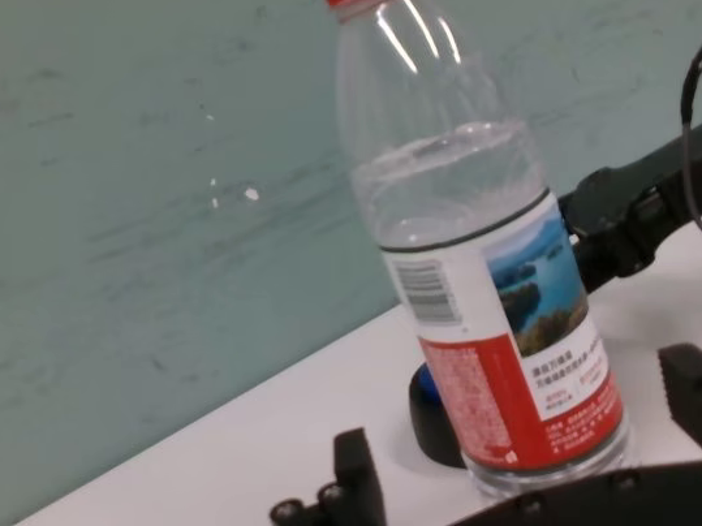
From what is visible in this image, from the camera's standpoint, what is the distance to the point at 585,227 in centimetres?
36.6

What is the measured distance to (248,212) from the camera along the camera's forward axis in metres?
0.540

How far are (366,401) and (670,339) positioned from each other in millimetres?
172

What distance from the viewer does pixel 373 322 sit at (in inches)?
23.05

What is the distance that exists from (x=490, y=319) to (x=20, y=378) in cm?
33.9

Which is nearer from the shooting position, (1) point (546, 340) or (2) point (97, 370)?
(1) point (546, 340)

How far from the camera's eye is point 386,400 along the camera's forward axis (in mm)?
463

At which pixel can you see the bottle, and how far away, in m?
[473,242], 0.255 m

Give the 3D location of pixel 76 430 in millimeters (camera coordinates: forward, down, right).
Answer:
(503, 108, -177)

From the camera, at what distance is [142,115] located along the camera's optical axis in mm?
502

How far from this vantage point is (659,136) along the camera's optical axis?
706 mm

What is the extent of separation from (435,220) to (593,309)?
0.252 m

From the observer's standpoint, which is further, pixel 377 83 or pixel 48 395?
pixel 48 395

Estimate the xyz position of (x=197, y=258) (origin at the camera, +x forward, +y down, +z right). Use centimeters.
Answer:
(52.7, -0.3, -10.4)

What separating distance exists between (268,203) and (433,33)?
0.306m

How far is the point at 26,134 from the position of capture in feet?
1.548

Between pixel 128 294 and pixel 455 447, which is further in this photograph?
pixel 128 294

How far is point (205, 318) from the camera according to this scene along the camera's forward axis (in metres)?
0.534
